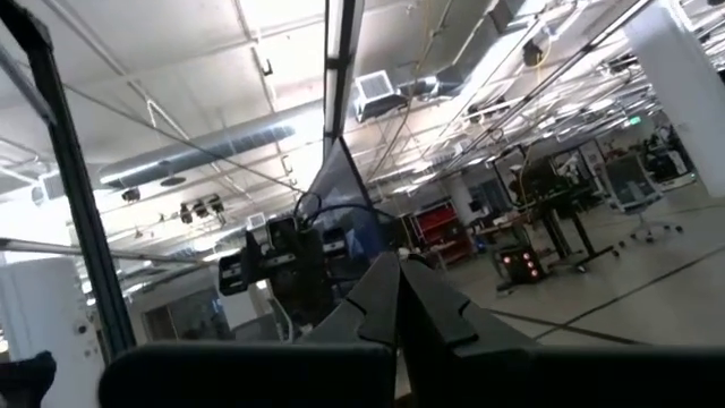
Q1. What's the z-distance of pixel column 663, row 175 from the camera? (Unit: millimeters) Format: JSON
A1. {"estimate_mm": 4903}

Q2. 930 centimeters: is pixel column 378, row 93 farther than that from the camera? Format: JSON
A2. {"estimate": false}

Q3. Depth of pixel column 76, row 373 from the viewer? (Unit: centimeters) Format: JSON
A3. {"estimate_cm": 350.7}

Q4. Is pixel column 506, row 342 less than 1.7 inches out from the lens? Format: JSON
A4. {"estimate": false}

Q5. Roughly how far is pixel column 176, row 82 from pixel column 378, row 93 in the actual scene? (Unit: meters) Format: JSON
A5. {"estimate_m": 2.001}

